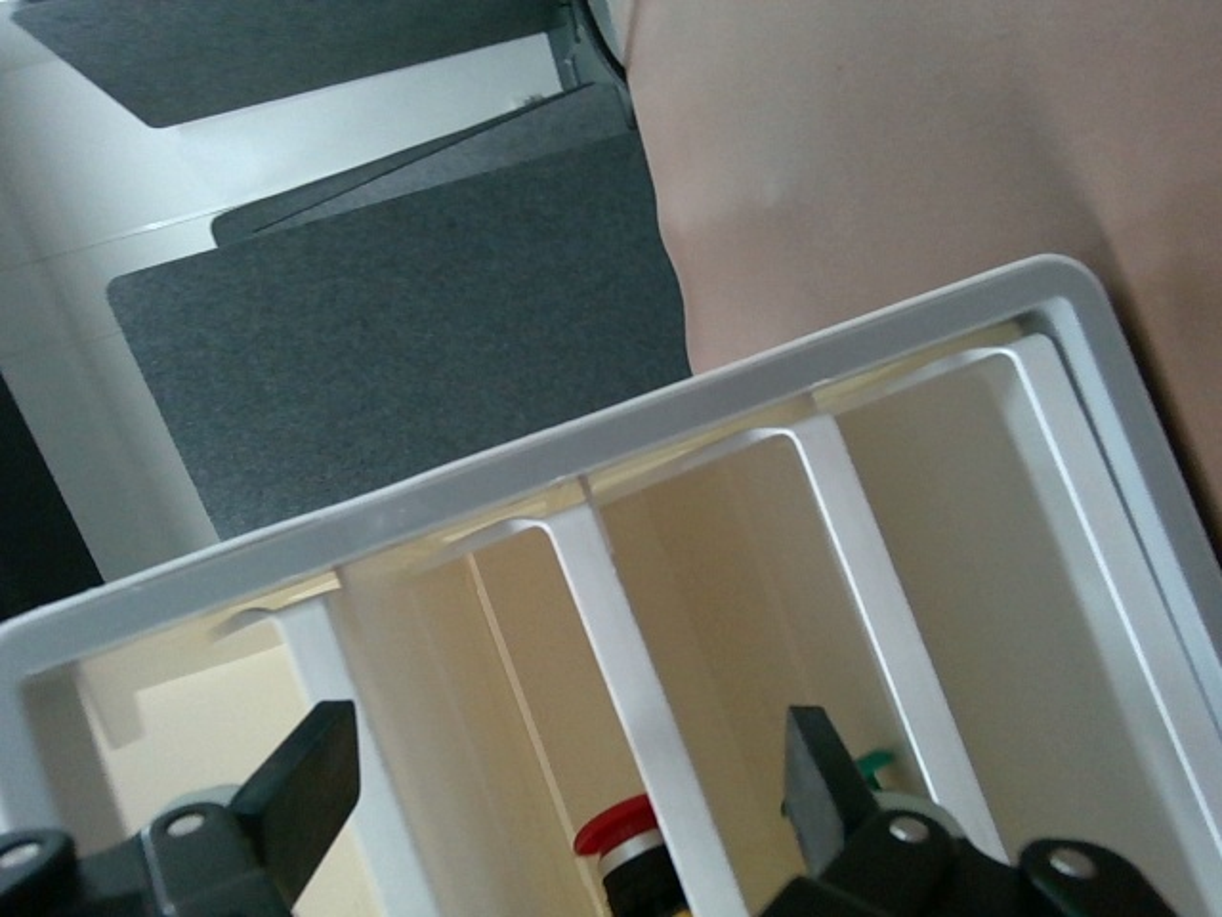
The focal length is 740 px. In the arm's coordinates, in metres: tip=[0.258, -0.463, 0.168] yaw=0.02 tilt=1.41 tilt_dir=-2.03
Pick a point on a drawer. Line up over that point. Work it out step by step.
Drawer: at (573, 507)
Where the gripper would land: (1217, 488)
Gap right in the image ≈ -0.051 m
Gap up in the image ≈ 0.006 m, after correcting for the viewing angle (in raw pixels, the point is below the landing spot)
Image right, in the arm's axes = (cos(yaw), sin(yaw)) = (cos(0.02), sin(0.02)) = (1.000, 0.020)
Image up, in the arm's axes = (-sin(yaw), cos(yaw)) = (-0.020, 1.000)
Move = gap right * image right + gap up * image up = -0.051 * (1.000, 0.020) + 0.006 * (-0.020, 1.000) = (-0.051, 0.005) m
New position = tip + move = (0.258, -0.463) + (-0.051, 0.005) = (0.207, -0.458) m
Length of the move = sqrt((-0.051)^2 + 0.005^2) = 0.051 m
Already lined up (within 0.02 m)? 0.051 >= 0.02, so no
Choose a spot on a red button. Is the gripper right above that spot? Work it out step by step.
Red button: at (617, 835)
Where the gripper would land: (1217, 488)
Gap right in the image ≈ 0.025 m, after correcting for the viewing angle (in raw pixels, the point is left of the landing spot)
Gap up in the image ≈ -0.099 m
Image right, in the arm's axes = (cos(yaw), sin(yaw)) = (cos(0.02), sin(0.02)) = (1.000, 0.020)
Image up, in the arm's axes = (-sin(yaw), cos(yaw)) = (-0.020, 1.000)
Move = gap right * image right + gap up * image up = 0.025 * (1.000, 0.020) + (-0.099) * (-0.020, 1.000) = (0.027, -0.099) m
New position = tip + move = (0.258, -0.463) + (0.027, -0.099) = (0.285, -0.562) m
Length of the move = sqrt(0.027^2 + (-0.099)^2) = 0.103 m
Lined up (within 0.02 m)? 0.103 >= 0.02, so no
